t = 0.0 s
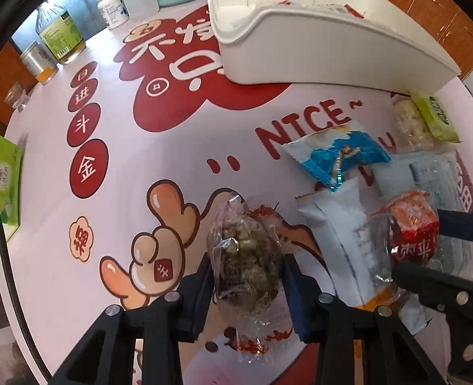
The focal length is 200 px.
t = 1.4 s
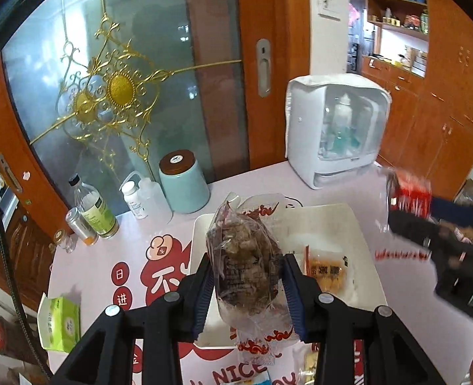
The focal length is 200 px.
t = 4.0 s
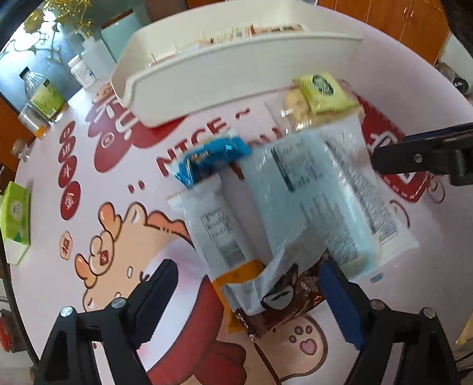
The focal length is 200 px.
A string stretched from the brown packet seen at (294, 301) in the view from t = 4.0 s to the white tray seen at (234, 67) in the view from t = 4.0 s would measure 0.222 meters.
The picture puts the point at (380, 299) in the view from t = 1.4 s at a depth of 0.230 meters.
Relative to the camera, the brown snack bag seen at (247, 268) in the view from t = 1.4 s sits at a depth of 0.091 meters.
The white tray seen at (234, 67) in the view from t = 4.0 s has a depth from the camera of 0.189 meters.
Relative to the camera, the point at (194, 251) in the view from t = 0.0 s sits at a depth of 0.132 meters.
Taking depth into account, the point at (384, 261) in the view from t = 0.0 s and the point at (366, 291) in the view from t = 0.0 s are 0.024 meters apart.
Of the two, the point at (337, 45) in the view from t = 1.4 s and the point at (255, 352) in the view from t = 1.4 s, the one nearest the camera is the point at (255, 352) in the view from t = 1.4 s.
